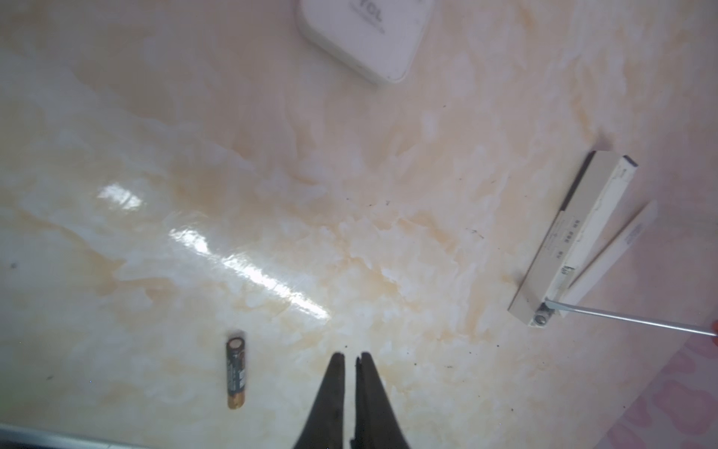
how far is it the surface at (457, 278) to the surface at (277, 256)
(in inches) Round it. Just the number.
6

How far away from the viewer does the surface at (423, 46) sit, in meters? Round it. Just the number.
0.14

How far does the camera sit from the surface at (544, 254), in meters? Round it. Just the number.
0.23

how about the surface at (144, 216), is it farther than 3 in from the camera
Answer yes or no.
yes

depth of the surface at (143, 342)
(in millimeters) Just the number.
133

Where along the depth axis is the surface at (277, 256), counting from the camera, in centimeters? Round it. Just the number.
14

